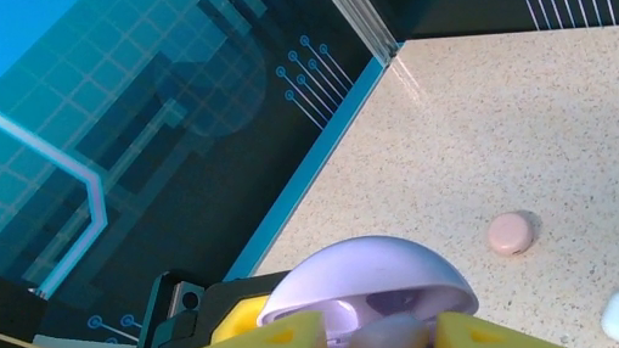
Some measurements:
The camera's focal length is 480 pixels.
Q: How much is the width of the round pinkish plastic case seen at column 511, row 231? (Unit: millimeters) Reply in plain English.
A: The real width of the round pinkish plastic case seen at column 511, row 231 is roughly 47 millimeters.
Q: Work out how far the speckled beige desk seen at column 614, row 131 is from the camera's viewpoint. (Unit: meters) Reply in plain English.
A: The depth of the speckled beige desk seen at column 614, row 131 is 0.54 meters.
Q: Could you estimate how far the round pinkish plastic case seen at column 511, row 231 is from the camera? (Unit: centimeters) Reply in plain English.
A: From the lens, the round pinkish plastic case seen at column 511, row 231 is about 51 centimeters away.
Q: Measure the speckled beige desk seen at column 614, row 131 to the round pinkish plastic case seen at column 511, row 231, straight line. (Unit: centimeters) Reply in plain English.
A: The segment joining the speckled beige desk seen at column 614, row 131 and the round pinkish plastic case seen at column 511, row 231 has a length of 17 centimeters.
